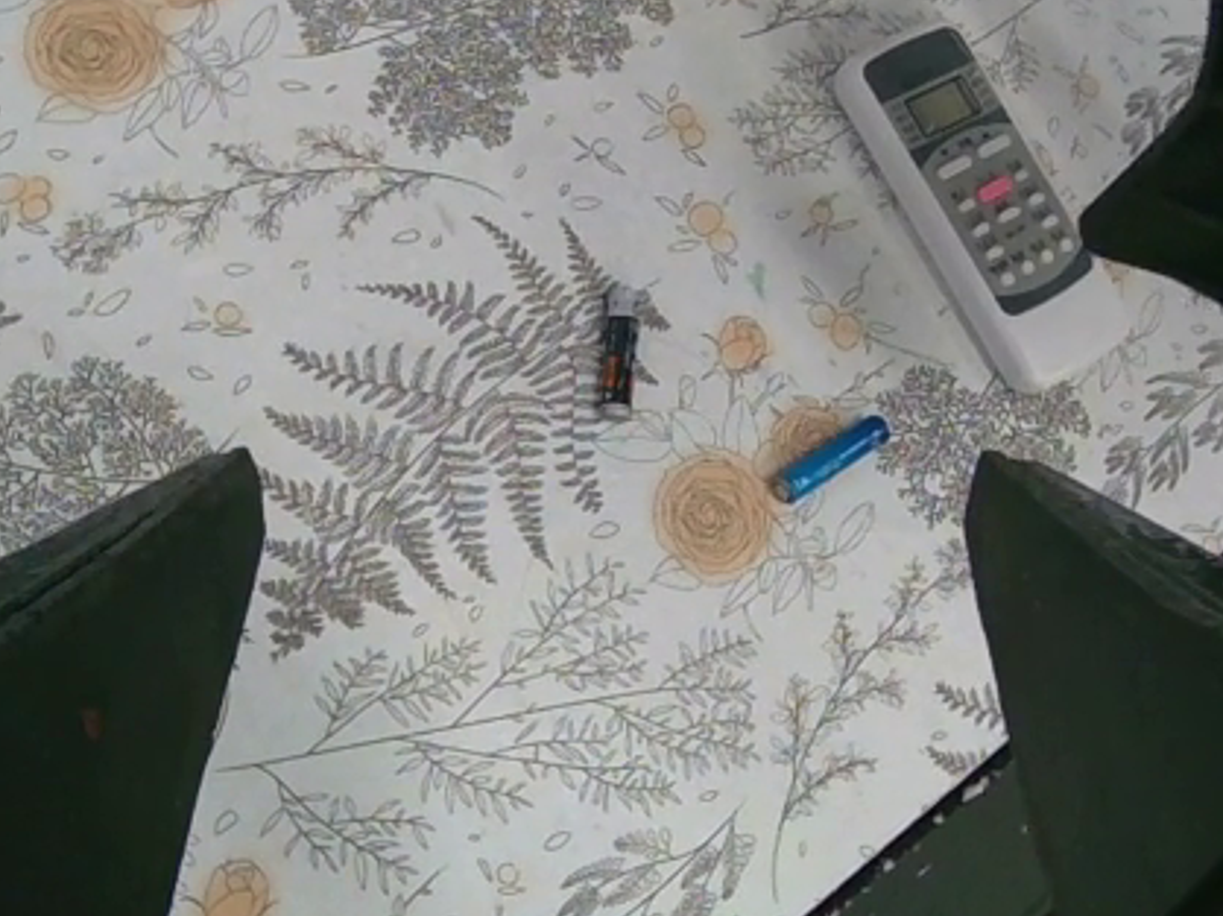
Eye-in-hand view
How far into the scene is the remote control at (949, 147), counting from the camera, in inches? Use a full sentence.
From the lens, the remote control at (949, 147) is about 17.2 in away.
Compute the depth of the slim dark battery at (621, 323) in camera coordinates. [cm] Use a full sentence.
The slim dark battery at (621, 323) lies at roughly 39.5 cm from the camera.
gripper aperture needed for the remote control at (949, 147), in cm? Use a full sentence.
From the image, the width of the remote control at (949, 147) is estimated at 5.2 cm.
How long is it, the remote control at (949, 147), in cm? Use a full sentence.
Based on the photo, the length of the remote control at (949, 147) is estimated at 13.0 cm.
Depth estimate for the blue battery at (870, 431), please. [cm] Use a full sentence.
The depth of the blue battery at (870, 431) is 41.0 cm.
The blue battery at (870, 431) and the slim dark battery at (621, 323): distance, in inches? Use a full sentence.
Going straight from the blue battery at (870, 431) to the slim dark battery at (621, 323) covers 3.5 in.
